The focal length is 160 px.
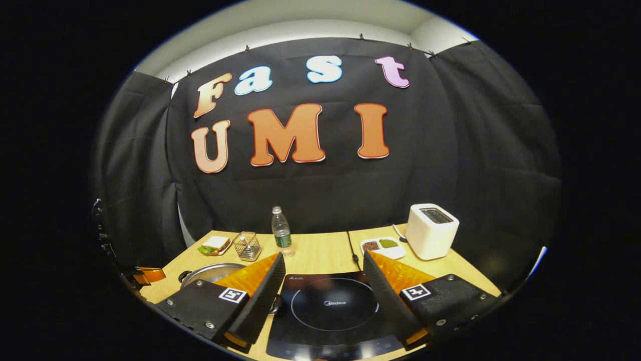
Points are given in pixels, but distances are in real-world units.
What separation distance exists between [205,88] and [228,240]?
1.12 m

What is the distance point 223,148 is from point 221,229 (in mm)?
587

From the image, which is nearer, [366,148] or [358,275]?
[358,275]

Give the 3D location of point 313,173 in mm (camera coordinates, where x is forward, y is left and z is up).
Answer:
(797, 44, 63)

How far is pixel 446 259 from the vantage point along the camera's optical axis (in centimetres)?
38.4

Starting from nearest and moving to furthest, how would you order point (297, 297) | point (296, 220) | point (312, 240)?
point (297, 297), point (312, 240), point (296, 220)

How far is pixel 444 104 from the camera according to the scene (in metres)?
0.70

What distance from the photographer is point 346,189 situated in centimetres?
81.6

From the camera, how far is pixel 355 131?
2.515 feet

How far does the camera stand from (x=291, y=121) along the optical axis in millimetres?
744

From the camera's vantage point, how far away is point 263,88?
2.298 ft

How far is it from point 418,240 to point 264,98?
1.03 metres

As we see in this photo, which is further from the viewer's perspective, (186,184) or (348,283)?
(186,184)

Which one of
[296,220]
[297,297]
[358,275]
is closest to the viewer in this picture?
[297,297]

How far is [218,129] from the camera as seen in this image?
73.0 centimetres

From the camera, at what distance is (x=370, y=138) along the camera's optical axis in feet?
2.53

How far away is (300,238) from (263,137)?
603 millimetres

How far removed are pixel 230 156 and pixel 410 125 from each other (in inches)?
40.68

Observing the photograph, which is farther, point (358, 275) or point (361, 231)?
point (361, 231)

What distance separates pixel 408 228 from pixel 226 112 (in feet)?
3.81

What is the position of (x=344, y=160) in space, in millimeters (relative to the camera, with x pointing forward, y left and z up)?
(792, -114, 138)

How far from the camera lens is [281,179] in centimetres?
79.9

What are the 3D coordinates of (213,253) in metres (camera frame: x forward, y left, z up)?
(0.539, 0.493, -0.358)
